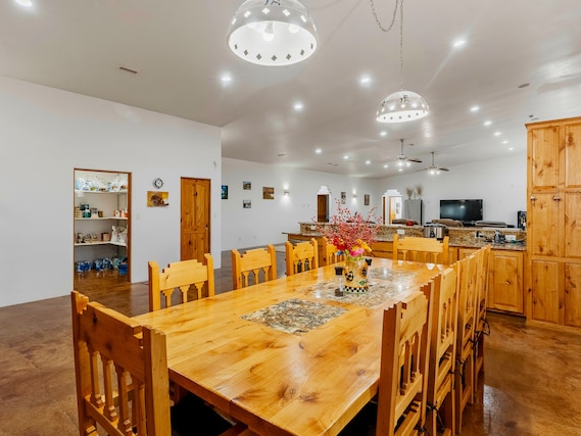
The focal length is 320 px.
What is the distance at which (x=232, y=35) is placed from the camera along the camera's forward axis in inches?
66.3

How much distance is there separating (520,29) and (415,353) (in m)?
3.75

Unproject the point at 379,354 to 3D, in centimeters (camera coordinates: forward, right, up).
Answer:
(122, 34, -52)

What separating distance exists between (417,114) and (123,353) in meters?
2.76

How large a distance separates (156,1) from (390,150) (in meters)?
7.96

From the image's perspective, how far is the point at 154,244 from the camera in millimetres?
5740

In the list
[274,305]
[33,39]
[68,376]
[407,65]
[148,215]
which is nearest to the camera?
[274,305]

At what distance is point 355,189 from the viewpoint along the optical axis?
14.8 m

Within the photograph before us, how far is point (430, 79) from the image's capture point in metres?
4.49

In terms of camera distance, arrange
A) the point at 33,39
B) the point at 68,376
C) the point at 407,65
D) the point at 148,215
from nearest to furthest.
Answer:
the point at 68,376
the point at 33,39
the point at 407,65
the point at 148,215

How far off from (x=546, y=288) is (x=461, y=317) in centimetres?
232

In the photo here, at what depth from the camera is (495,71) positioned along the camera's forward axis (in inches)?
173

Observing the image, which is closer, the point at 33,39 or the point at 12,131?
the point at 33,39

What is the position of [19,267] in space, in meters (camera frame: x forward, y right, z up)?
(4.31, -3.73, -0.68)

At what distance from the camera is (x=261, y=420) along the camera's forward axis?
2.73 feet

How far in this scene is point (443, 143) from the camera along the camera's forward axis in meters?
8.87

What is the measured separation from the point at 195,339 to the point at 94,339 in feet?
1.34

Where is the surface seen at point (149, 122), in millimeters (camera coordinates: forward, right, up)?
(5541, -2479, 1684)

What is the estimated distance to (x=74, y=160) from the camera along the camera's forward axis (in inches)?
186

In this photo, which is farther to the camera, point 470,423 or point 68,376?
point 68,376

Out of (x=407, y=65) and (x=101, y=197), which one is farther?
(x=101, y=197)

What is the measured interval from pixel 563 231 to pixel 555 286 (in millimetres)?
588

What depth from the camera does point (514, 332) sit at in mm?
3391
